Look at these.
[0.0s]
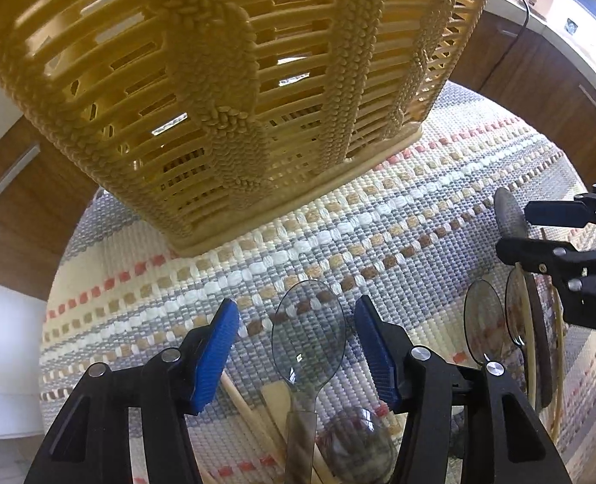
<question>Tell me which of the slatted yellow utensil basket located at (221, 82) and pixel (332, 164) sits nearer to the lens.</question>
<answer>the slatted yellow utensil basket located at (221, 82)</answer>
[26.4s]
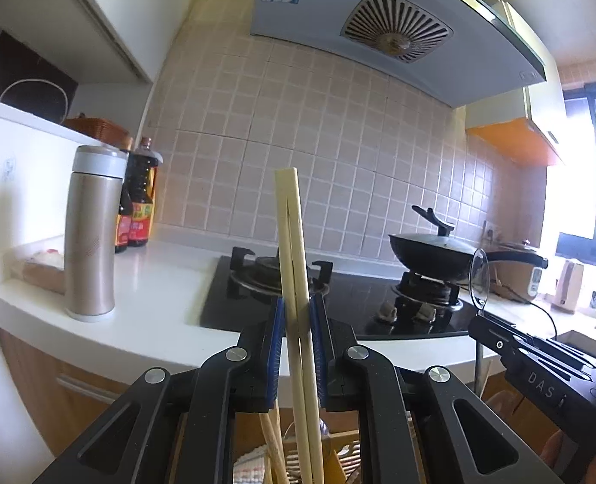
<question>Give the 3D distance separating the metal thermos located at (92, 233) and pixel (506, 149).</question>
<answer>about 150.4cm</answer>
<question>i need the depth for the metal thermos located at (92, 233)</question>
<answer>about 22.7cm</answer>
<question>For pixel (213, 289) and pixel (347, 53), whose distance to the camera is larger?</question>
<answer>pixel (347, 53)</answer>
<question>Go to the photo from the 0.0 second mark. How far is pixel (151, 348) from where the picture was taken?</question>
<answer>about 11.9cm</answer>
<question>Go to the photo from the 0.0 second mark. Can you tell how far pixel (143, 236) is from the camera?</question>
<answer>about 13.9cm</answer>
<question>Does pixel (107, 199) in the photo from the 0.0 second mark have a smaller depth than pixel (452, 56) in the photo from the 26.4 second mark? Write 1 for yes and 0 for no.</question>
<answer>1</answer>
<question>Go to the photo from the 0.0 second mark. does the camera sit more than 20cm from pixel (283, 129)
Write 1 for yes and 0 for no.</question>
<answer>0</answer>
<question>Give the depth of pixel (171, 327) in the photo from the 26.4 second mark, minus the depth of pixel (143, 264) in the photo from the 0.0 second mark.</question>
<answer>15.6cm</answer>
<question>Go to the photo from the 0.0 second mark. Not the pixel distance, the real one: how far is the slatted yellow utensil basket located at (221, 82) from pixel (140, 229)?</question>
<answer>about 11.9cm</answer>
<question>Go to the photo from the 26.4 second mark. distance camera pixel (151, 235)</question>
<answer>about 73.4cm</answer>
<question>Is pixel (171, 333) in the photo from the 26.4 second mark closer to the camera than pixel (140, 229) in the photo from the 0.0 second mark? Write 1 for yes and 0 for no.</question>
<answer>0</answer>
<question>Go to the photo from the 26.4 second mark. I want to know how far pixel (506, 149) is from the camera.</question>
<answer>about 93.4cm</answer>
